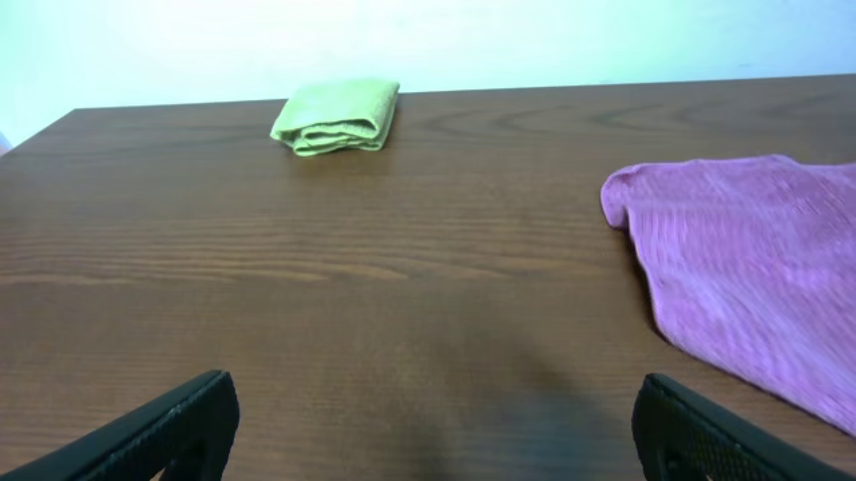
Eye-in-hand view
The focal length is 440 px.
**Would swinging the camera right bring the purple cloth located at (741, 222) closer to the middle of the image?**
yes

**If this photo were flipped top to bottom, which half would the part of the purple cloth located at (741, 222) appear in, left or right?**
right

